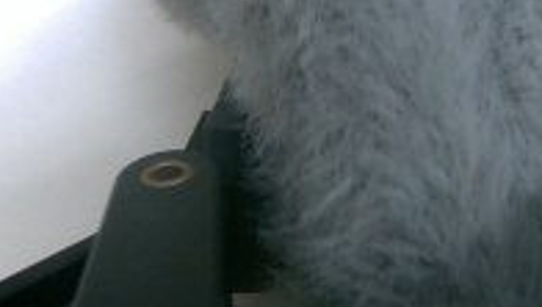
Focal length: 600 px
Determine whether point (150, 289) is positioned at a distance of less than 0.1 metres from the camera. yes
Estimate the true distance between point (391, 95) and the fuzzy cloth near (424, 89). 0.004 metres
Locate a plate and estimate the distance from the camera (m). I can't answer that: there isn't a plate in the photo.
